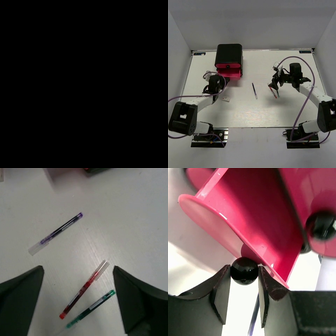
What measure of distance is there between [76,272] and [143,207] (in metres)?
0.217

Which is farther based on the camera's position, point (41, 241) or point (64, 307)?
point (41, 241)

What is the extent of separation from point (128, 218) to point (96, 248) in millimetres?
103

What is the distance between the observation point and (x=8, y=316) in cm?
8.2

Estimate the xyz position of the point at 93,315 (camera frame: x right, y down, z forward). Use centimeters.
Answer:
(1.9, 12.4, 26.2)

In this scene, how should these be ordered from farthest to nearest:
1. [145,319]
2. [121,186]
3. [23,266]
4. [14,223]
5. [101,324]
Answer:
[121,186] > [14,223] > [23,266] > [101,324] > [145,319]

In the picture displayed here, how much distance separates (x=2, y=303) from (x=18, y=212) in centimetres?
28.9

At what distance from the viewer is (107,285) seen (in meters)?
0.277

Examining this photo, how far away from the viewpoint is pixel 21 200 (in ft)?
1.062

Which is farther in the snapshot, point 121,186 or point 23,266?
point 121,186

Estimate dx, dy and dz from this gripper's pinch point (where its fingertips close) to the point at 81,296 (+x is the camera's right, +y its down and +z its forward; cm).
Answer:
(0.2, 6.9, 12.2)

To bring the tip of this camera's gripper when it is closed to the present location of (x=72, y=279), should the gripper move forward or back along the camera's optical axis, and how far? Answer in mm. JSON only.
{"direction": "forward", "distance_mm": 130}

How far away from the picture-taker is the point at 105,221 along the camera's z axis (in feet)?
1.022

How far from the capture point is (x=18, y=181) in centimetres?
33.6

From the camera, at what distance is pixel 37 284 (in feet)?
0.435

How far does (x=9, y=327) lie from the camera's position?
83 millimetres

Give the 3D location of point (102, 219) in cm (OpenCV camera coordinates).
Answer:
(4.2, -7.3, 31.3)

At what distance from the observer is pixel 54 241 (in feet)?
0.980

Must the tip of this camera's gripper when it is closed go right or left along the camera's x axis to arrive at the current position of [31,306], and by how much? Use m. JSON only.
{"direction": "left", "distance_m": 0.039}

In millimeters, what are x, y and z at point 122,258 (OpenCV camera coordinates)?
(83, 13, 291)

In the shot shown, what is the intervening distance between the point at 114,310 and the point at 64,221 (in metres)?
0.216

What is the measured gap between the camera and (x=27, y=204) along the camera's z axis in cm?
32.1

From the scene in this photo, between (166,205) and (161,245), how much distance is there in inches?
3.98

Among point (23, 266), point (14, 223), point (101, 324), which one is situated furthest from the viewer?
point (14, 223)

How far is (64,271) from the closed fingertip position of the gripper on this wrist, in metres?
0.140

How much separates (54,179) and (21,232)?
0.505 ft

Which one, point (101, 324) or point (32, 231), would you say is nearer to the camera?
point (101, 324)
